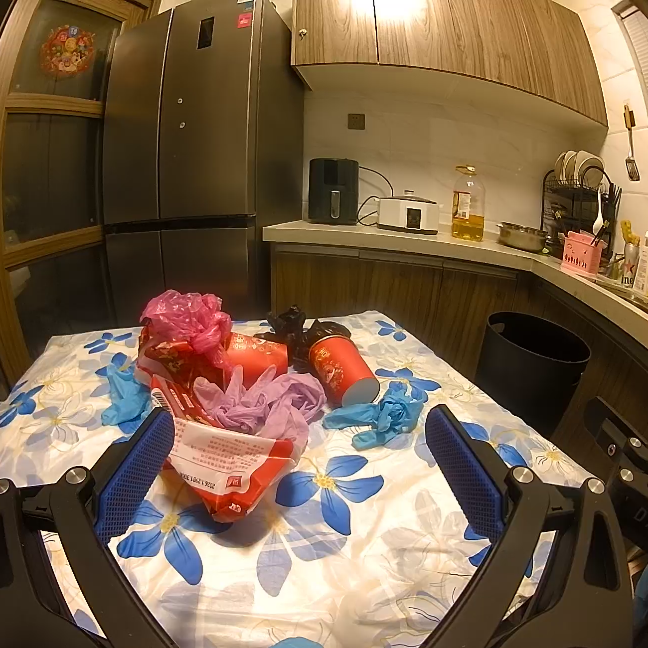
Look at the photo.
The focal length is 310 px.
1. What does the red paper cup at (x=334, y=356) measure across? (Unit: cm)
Roughly 5.5cm.
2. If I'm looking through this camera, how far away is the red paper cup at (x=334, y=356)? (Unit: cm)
Roughly 37.4cm.
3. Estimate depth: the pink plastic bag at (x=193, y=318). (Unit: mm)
Roughly 350mm.
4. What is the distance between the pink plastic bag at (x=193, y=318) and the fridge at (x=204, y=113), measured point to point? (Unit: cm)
Roughly 86.2cm.
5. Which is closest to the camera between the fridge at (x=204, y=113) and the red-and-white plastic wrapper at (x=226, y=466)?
The red-and-white plastic wrapper.
